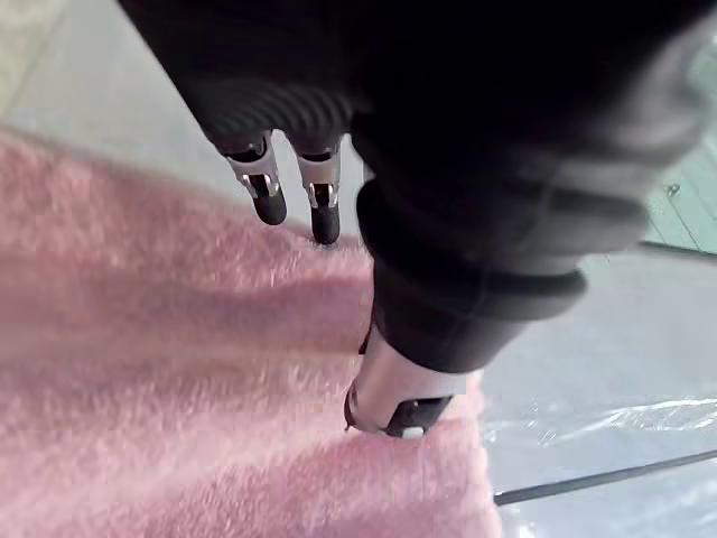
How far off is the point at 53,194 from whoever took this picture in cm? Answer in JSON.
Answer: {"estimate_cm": 19.7}
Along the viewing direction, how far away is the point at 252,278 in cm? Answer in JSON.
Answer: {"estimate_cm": 21.0}
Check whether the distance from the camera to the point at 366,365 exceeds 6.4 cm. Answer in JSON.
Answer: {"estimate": true}
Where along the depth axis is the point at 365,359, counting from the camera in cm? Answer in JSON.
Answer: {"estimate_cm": 9.7}
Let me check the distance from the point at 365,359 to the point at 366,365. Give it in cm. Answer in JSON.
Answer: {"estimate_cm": 0.2}
